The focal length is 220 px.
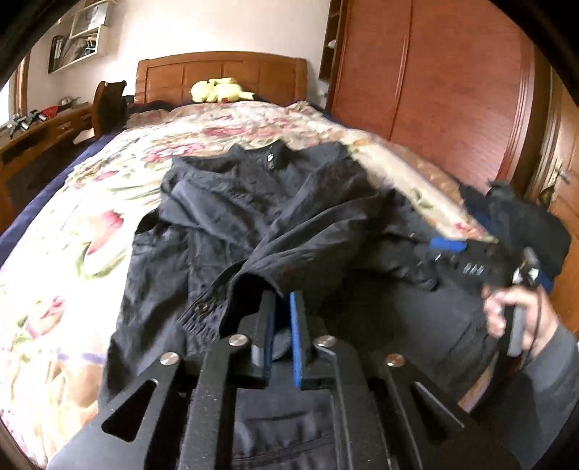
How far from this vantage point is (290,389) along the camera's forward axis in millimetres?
143

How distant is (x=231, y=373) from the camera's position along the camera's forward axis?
63mm

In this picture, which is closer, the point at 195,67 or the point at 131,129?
the point at 131,129

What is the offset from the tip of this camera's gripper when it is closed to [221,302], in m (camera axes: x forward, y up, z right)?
(0.080, -0.023, -0.062)

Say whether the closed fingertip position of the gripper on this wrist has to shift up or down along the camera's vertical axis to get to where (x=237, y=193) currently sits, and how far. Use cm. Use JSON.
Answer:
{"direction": "up", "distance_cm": 12.1}

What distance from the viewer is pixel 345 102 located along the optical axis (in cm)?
131.6

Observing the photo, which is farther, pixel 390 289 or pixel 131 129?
pixel 131 129

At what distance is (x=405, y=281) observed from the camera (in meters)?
0.264

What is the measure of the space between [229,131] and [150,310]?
897 mm

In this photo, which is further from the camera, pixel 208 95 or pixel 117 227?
pixel 208 95

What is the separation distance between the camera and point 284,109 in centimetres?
132.7

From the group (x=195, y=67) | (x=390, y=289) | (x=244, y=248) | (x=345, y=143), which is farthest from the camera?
(x=195, y=67)

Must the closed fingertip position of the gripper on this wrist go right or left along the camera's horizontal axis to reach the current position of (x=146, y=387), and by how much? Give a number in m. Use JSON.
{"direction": "left", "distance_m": 0.044}

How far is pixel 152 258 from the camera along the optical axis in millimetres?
251

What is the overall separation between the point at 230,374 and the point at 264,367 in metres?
0.013

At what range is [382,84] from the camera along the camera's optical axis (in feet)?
3.096

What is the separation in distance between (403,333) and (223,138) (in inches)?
33.02

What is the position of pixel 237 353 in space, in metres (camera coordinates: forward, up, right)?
(0.071, -0.038, -0.017)

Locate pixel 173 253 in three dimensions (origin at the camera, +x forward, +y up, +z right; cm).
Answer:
(26.8, -1.1, -14.5)

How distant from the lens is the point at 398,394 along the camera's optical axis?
0.050 meters

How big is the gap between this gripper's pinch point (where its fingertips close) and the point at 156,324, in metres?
0.138

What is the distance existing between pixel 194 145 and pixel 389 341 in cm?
76.6

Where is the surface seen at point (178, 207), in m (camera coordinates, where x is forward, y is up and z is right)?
(0.332, 0.060, -0.173)

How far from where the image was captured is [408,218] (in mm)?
367

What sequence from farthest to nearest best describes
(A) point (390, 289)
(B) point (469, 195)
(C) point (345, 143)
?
(C) point (345, 143) → (B) point (469, 195) → (A) point (390, 289)

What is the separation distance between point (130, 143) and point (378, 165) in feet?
3.178

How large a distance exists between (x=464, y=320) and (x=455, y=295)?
4.5cm
